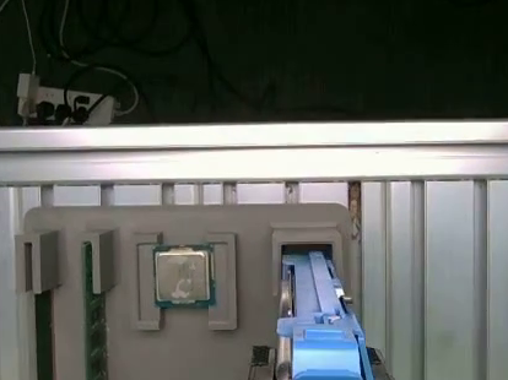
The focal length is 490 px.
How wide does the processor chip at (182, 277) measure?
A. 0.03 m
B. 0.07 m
A.

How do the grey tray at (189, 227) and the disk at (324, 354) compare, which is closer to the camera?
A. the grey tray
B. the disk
B.

